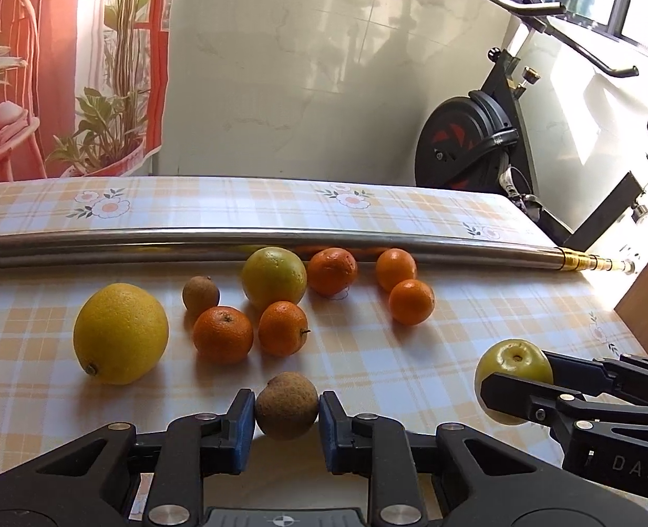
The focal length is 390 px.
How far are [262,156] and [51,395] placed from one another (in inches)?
52.37

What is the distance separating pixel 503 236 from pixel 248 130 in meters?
1.082

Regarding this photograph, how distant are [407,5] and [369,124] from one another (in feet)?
1.677

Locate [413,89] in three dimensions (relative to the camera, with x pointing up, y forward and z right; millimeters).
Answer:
(691, 1429, 363)

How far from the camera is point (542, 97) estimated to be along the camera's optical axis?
46.00 inches

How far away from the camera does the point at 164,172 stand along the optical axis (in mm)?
1312

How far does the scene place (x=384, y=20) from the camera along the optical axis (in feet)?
4.033

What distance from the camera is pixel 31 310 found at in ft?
0.748

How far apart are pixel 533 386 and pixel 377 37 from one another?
55.80 inches

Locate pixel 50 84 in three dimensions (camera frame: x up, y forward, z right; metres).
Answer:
(0.387, 0.597, -0.538)

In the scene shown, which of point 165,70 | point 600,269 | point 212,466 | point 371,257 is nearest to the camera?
point 212,466

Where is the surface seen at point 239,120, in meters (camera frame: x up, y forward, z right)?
(0.510, 1.309, -0.285)

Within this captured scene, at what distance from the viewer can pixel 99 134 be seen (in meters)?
0.818

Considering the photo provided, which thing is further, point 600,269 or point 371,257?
point 600,269

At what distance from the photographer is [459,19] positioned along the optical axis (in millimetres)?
1264

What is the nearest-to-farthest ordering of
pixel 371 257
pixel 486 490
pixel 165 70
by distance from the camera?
pixel 486 490, pixel 371 257, pixel 165 70

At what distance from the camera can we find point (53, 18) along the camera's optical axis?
1.698 feet

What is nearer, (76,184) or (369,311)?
(369,311)

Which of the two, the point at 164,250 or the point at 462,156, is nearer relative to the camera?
the point at 164,250

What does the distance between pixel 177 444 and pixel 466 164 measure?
4.112 ft

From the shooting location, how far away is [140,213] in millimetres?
350

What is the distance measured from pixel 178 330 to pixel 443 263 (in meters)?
0.259

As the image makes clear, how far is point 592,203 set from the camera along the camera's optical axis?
3.357 feet
